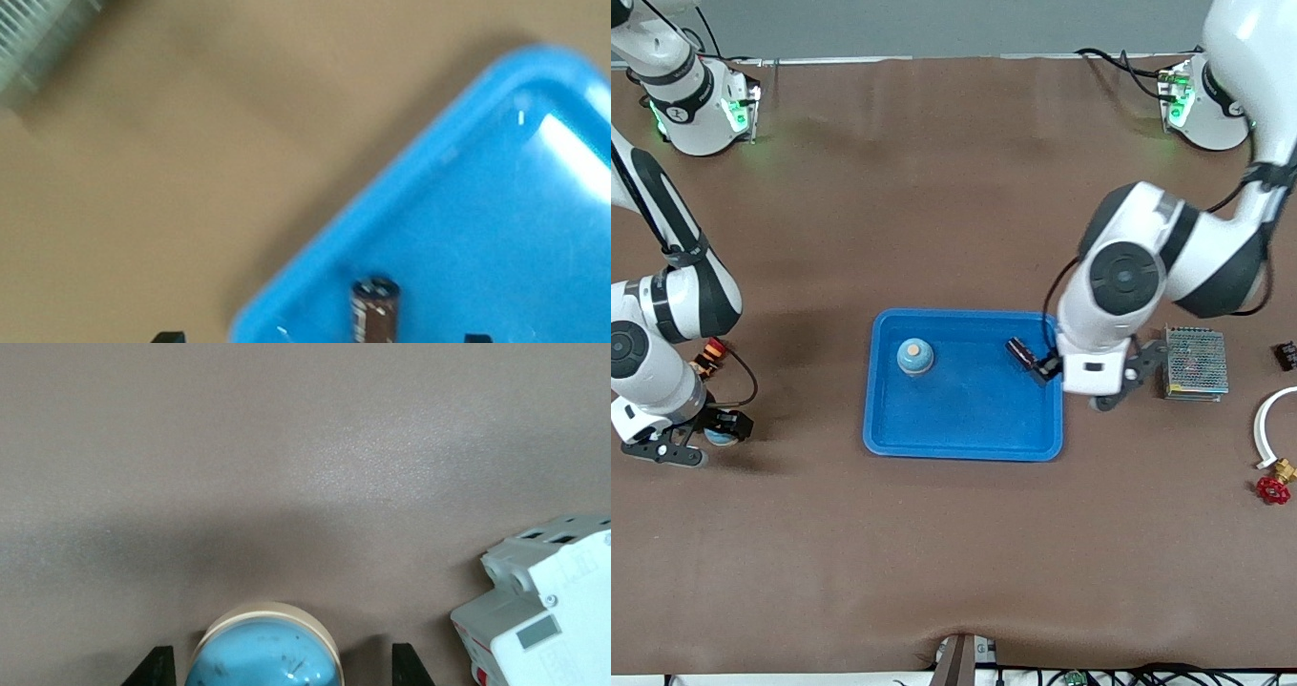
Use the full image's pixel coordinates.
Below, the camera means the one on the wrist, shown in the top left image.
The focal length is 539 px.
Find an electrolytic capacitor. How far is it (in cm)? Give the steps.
Location: (376, 332)
Opposite edges: (352, 334), (396, 334)
Span in pixels = 396 − 352 = 44 px
Actual span ≈ 2.5 cm
Depth = focal length × actual span / span in pixels = 539 × 2.5 / 44 = 30.6 cm
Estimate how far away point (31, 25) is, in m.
0.269
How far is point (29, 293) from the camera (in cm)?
35.3
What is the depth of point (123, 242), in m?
0.338
